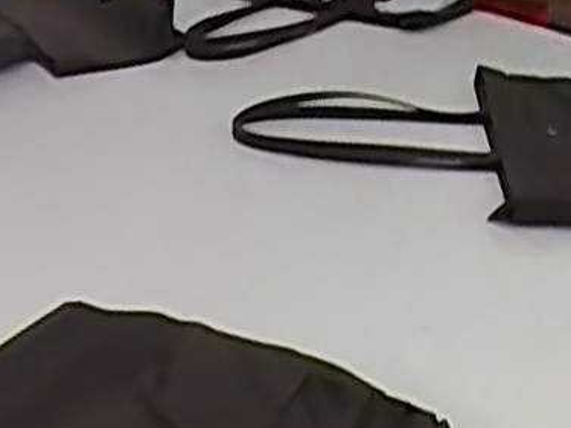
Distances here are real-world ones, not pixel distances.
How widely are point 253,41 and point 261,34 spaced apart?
0.66 inches

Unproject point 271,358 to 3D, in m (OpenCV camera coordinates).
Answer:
(-0.009, 0.093, 0.674)

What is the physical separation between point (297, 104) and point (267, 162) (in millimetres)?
81

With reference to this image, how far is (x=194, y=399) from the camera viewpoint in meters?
0.627

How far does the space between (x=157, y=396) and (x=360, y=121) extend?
2.194 feet

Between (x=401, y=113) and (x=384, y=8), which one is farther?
(x=384, y=8)

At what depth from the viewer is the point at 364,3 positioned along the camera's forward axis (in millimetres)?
1706

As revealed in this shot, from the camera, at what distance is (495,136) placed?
115.1 cm

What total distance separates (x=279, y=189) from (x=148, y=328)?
0.538m

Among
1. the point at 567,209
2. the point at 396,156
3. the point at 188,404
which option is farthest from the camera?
the point at 396,156

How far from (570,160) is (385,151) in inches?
8.59

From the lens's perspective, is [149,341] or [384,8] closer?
[149,341]

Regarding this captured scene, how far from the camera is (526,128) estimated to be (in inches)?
44.77

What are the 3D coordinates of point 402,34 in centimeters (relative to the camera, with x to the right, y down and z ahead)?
(18.9, -28.9, 169.7)

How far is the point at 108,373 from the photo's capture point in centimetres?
64.0

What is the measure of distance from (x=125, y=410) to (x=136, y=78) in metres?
0.846

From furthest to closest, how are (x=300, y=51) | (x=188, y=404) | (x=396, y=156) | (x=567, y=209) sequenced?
1. (x=300, y=51)
2. (x=396, y=156)
3. (x=567, y=209)
4. (x=188, y=404)

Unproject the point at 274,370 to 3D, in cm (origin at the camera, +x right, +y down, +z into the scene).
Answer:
(-0.7, 9.8, 66.0)

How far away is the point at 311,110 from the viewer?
4.054 ft

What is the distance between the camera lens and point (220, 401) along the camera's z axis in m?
0.627

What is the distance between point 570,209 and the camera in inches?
38.38

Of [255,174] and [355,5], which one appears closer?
[255,174]

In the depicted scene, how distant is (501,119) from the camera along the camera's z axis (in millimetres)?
1189
